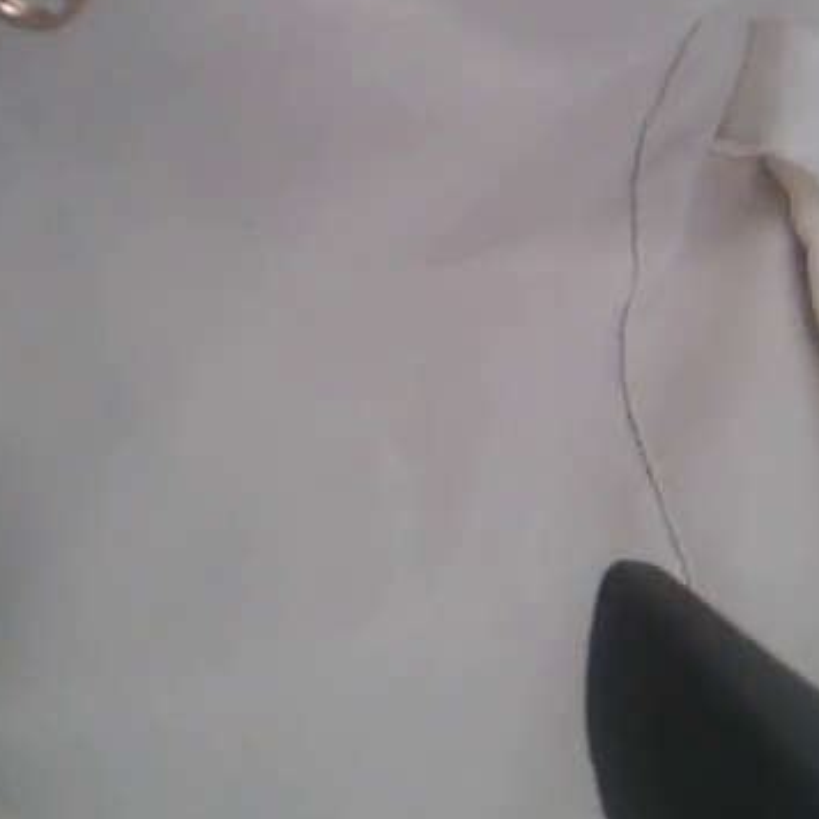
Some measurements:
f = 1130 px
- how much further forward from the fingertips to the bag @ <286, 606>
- 11.7 centimeters.
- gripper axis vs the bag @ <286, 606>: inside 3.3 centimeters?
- No.
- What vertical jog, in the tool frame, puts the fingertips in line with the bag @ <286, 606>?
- Down by 7.6 centimeters.
